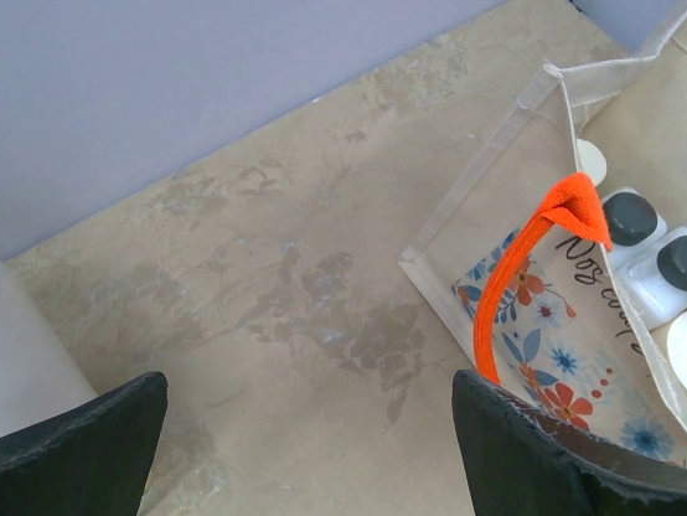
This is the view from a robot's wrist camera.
<question>What is the projected distance from the fingertips to the orange handle along the approach direction?
[A] 40.7 cm [B] 12.0 cm [C] 22.1 cm [D] 6.5 cm</question>
<answer>B</answer>
<question>Left of the end effector or right of it, where's the white bottle @ [669, 275]?
[A] right [B] left</question>
<answer>A</answer>
<question>Robot, is the canvas bag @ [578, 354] under 14 cm from your finger tips?
[A] Yes [B] No</question>
<answer>B</answer>
<question>Is the orange handle on the left or right of the gripper as seen in the photo?
[A] left [B] right</question>
<answer>B</answer>
